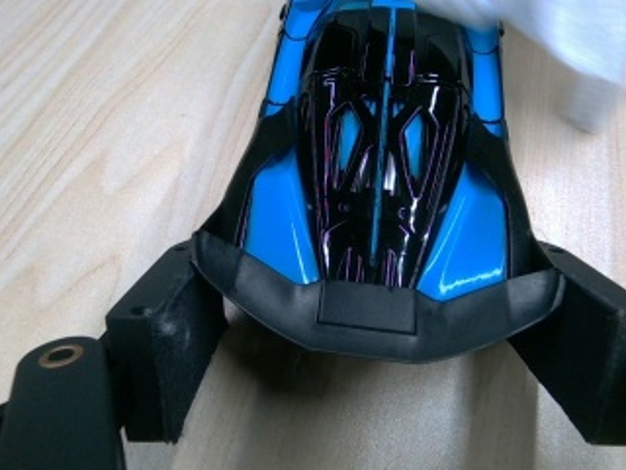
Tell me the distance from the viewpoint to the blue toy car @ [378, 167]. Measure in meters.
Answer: Somewhere near 0.081 meters.
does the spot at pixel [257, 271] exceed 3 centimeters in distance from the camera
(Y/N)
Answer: Y
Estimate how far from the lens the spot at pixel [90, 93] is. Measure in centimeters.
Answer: The spot at pixel [90, 93] sits about 15.1 centimeters away.
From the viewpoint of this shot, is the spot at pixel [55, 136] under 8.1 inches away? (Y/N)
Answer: Y
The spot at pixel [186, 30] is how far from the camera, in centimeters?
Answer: The depth is 16.4 centimeters.
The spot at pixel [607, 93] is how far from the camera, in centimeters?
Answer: About 13.8 centimeters.
